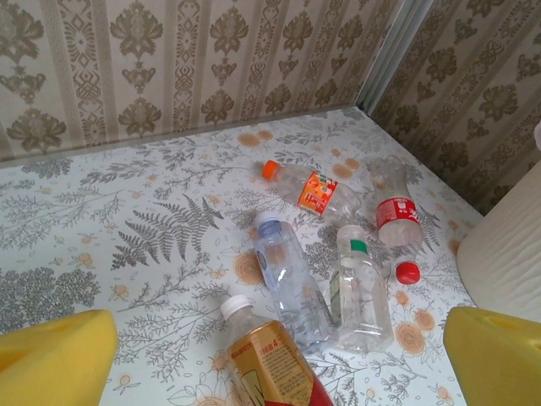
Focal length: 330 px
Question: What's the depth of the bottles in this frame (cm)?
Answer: 38.0

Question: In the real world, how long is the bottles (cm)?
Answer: 17.2

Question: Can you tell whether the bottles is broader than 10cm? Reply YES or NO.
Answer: NO.

